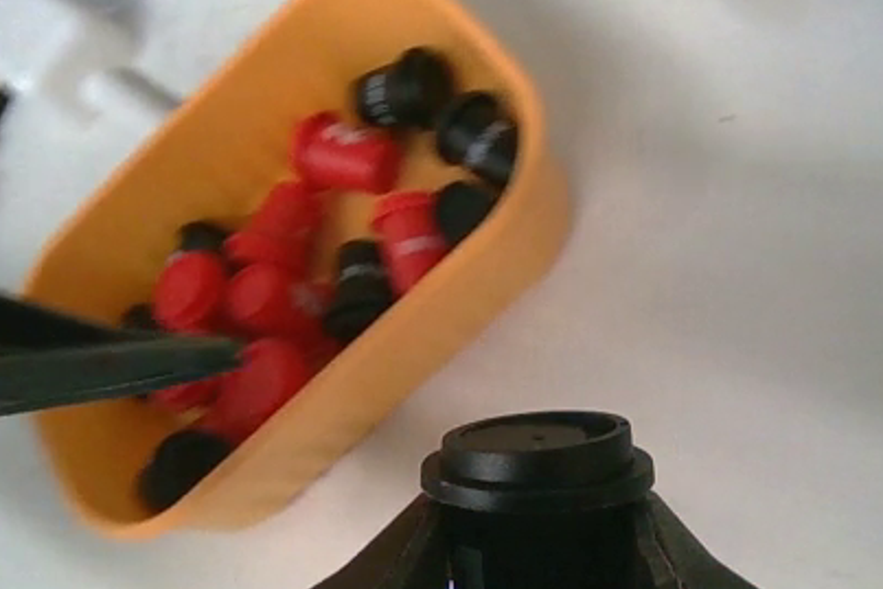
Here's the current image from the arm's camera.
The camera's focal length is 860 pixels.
(1) From the camera, how far is the orange storage basket at 213,160?
[A] 8.7 inches [B] 15.4 inches
Solution: [B] 15.4 inches
(2) What would a ruler say the red coffee capsule at 349,156 is, lengthwise?
[A] 3.0 inches [B] 1.8 inches [C] 1.1 inches [D] 0.7 inches
Solution: [B] 1.8 inches
(3) How wide does the black capsule at 408,90 measure?
[A] 1.2 inches [B] 0.5 inches
Solution: [A] 1.2 inches
(4) how wide the red coffee capsule at 349,156 is?
[A] 1.1 inches [B] 0.6 inches
Solution: [A] 1.1 inches
(5) Please tell me the depth of the black capsule at 408,90 as seen from the camera.
[A] 38.1 inches [B] 14.6 inches [C] 23.6 inches [D] 9.0 inches
Solution: [B] 14.6 inches
